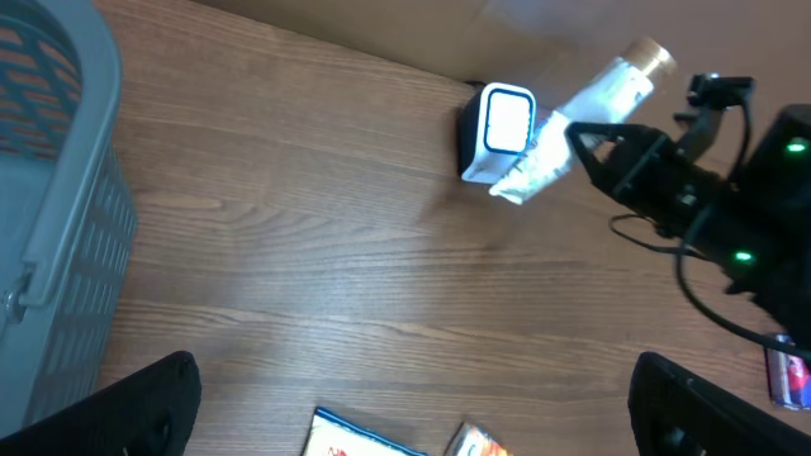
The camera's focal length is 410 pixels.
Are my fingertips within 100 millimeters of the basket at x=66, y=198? No
